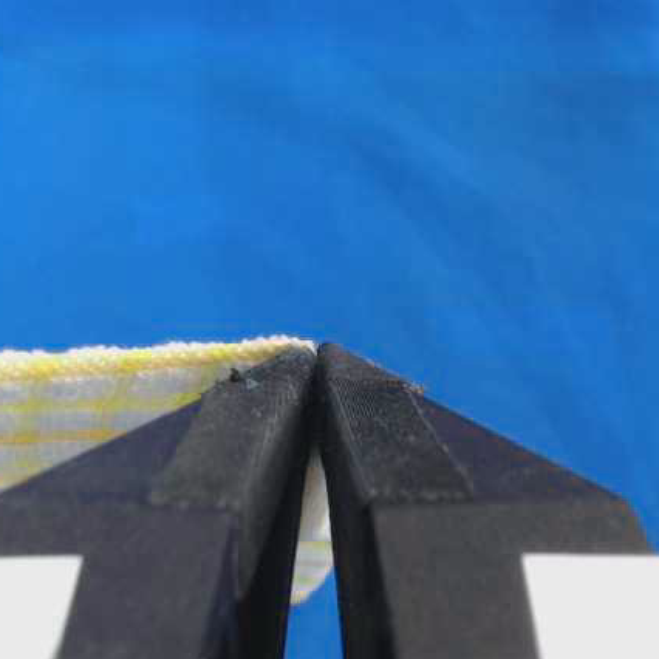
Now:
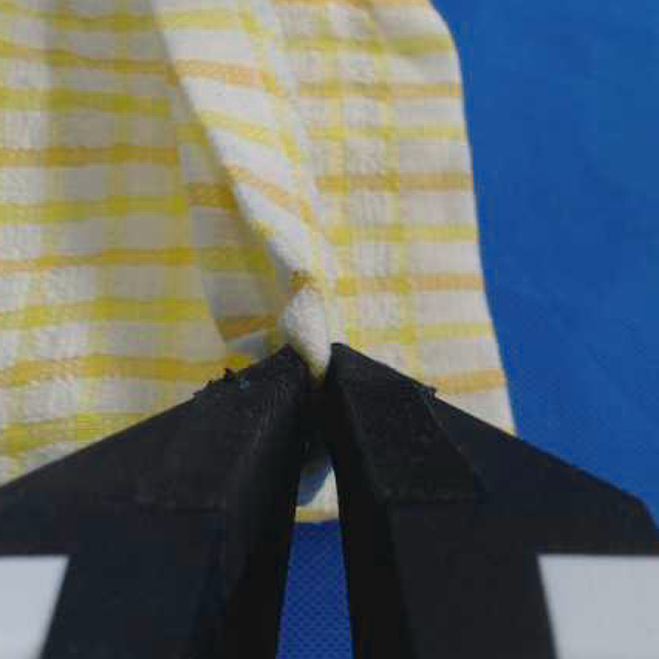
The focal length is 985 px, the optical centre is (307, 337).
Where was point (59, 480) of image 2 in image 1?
on the gripper
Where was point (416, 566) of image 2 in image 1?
on the gripper
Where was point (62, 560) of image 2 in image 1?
on the gripper
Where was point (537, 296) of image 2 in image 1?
out of view
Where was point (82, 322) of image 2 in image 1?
out of view
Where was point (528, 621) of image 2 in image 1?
on the gripper
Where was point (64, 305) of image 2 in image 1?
out of view
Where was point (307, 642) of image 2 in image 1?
out of view
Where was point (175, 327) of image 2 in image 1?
out of view
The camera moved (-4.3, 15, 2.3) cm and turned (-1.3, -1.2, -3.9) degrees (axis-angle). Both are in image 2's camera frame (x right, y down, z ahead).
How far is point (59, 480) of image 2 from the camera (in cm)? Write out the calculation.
Match in image 1: it moves with the camera, so can't triangulate
Estimated depth ≈ 10.0 cm
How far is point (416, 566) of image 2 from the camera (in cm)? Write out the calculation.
Match in image 1: it moves with the camera, so can't triangulate
Estimated depth ≈ 8.6 cm
